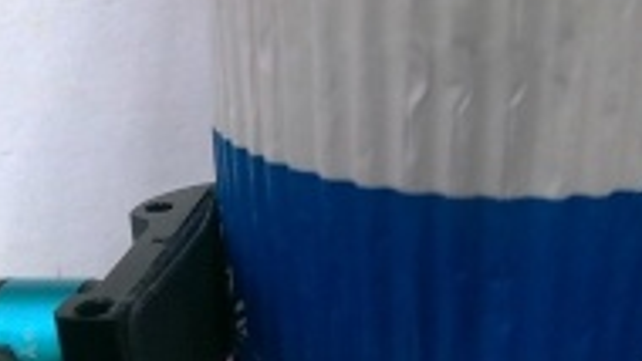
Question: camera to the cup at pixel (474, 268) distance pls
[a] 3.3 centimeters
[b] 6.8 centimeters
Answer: b

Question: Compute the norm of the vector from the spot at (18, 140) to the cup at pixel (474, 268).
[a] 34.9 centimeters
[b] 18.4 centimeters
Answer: b

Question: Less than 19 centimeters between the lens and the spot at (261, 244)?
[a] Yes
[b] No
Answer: a

